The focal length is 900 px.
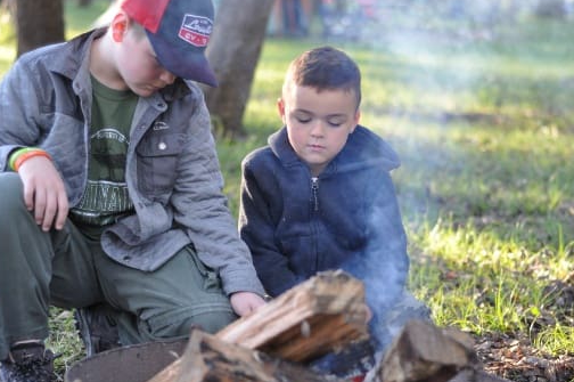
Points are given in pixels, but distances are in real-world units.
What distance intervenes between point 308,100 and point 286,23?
74.9ft

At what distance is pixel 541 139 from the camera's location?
8.64m

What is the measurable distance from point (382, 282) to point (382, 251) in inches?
4.6

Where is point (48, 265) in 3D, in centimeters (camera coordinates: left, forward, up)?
(74, 280, -23)

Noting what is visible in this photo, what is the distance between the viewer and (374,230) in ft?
10.8

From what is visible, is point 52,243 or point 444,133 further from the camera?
point 444,133

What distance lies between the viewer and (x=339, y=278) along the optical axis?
204 centimetres

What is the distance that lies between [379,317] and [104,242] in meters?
0.96

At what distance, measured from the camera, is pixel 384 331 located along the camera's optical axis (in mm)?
3061

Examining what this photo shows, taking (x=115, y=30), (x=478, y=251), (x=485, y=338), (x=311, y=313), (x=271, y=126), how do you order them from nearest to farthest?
(x=311, y=313) < (x=115, y=30) < (x=485, y=338) < (x=478, y=251) < (x=271, y=126)

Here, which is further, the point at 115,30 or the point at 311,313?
the point at 115,30

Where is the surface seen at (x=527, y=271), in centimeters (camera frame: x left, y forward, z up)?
(-125, 469, -42)

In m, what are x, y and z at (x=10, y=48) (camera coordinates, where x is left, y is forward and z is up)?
(4.92, 16.15, 2.54)

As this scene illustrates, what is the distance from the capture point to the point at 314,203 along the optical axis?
10.6 ft

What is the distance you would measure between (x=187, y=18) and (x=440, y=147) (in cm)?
573

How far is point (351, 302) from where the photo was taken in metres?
2.07

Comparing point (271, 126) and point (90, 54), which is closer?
point (90, 54)

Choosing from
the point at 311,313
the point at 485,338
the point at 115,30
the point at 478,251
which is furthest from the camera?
the point at 478,251

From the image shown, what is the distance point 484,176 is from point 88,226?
4.57 meters

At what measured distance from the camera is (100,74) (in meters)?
3.03

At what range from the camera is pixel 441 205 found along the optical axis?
608 cm

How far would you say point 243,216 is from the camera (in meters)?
3.30

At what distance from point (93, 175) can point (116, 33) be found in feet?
1.61
